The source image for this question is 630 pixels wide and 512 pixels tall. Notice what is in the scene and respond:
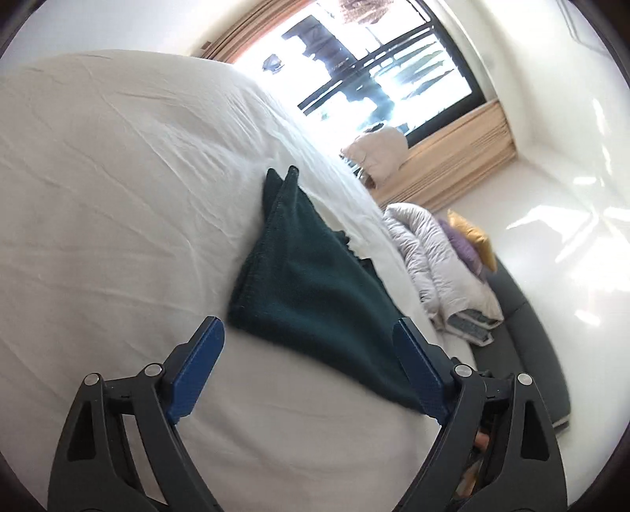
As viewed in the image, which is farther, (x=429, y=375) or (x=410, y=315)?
(x=410, y=315)

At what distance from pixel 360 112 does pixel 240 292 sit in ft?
10.350

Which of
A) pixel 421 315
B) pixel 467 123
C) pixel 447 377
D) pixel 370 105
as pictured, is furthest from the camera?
pixel 370 105

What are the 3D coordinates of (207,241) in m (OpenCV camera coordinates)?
(-0.080, -0.010, 0.180)

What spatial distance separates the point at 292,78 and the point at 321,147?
2.643 m

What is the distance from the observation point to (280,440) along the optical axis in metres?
0.131

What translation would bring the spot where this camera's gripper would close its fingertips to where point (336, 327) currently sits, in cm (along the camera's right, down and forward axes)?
(3.0, 4.5, 12.6)

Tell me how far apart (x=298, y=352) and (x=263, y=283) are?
68 mm

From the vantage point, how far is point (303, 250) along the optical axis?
0.918 feet

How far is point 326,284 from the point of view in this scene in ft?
0.934

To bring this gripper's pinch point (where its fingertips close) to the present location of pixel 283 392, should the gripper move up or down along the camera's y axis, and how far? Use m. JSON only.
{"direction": "down", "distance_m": 0.070}

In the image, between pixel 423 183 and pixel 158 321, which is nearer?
pixel 158 321

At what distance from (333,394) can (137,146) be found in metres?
0.286

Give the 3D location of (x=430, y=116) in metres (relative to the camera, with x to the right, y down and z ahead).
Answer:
(1.350, -1.519, 2.145)

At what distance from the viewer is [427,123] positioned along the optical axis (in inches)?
82.38

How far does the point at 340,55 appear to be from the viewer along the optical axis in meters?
2.491

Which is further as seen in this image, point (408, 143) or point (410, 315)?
point (408, 143)

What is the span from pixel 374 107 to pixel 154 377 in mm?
3269

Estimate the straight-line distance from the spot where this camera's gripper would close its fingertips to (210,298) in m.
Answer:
0.072

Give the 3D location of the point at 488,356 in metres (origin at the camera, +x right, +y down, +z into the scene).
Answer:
(1.163, 0.663, 1.154)

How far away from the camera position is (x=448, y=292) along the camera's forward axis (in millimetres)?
1021

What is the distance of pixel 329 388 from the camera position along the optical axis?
207mm

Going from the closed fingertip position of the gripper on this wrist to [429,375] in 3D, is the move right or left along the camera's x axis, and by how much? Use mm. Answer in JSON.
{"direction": "right", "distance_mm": 44}

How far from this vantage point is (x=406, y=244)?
4.453 feet

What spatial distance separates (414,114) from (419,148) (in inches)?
28.67

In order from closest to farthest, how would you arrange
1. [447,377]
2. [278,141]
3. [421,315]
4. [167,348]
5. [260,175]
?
[447,377] < [167,348] < [260,175] < [278,141] < [421,315]

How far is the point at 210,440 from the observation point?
0.096 m
